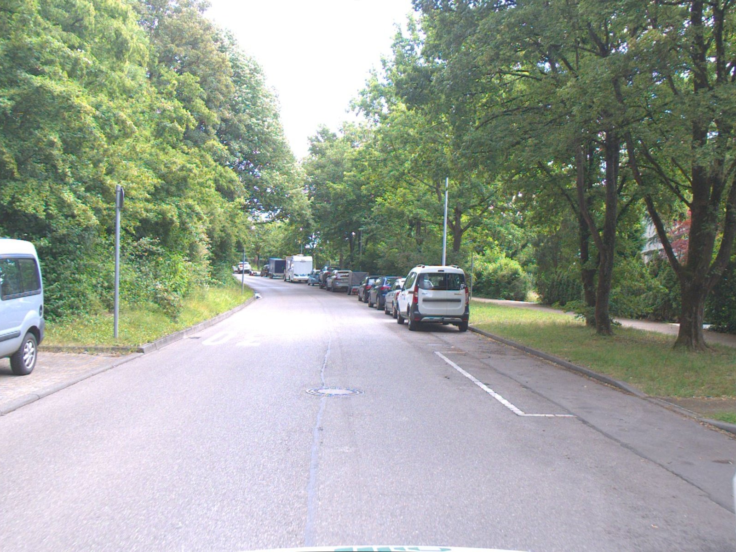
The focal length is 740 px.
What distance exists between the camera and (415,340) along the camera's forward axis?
58.6 ft

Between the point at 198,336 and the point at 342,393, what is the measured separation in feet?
30.6

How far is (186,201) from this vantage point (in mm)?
21169

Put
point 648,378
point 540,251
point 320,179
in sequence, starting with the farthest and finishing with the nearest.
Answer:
point 320,179, point 540,251, point 648,378

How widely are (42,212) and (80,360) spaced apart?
3.36 metres

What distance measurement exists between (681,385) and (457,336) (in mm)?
9416

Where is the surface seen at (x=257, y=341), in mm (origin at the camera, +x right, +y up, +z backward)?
(-2562, -1439, -17184)

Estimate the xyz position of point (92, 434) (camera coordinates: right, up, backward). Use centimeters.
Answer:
(-253, -139, -679)

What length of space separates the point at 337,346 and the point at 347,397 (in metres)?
6.69

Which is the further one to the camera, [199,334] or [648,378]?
[199,334]

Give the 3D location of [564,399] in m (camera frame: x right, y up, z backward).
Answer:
(2.50, -1.50, -9.51)

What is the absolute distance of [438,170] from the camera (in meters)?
17.8

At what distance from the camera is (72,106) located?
46.9ft

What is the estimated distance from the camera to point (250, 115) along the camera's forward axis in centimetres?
4883

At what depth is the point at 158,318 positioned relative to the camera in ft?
56.2

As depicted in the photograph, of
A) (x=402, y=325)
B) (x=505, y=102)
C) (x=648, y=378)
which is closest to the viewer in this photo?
(x=648, y=378)

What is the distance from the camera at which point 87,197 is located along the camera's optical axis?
50.8 ft

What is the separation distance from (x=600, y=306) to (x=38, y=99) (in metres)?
12.7

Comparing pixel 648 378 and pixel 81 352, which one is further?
pixel 81 352

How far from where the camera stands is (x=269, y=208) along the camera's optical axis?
5426 centimetres

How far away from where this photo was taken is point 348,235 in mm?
64810

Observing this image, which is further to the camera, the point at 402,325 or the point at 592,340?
the point at 402,325

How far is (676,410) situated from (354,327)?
13.8 metres
